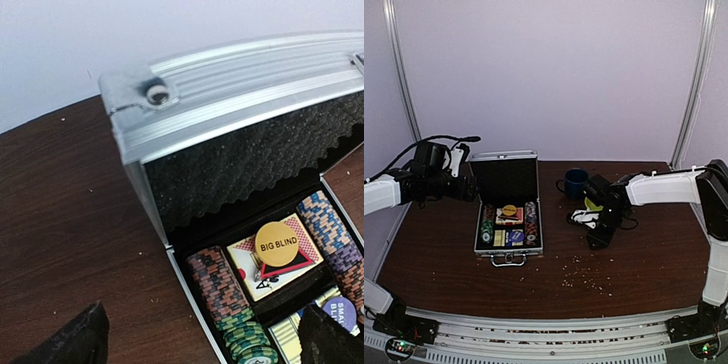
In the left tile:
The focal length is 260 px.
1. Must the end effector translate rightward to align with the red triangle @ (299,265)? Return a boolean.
true
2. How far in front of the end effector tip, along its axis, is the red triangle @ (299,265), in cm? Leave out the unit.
12.5
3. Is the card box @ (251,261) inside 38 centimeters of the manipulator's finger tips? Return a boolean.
true
